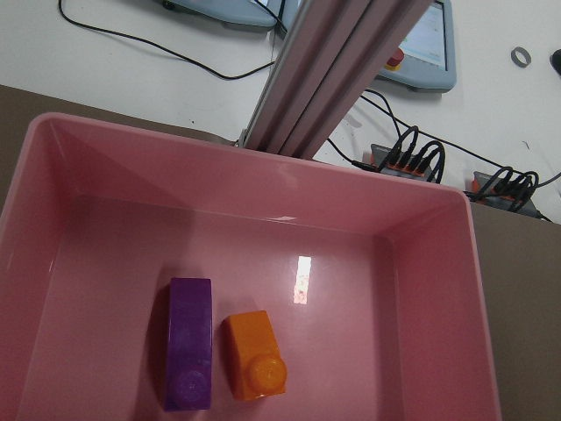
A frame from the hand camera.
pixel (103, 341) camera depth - 319 mm
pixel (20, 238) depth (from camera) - 274 mm
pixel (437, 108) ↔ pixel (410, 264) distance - 330 mm
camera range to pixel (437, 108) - 632 mm
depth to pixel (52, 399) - 300 mm
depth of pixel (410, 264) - 407 mm
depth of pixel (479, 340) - 324 mm
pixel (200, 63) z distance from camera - 554 mm
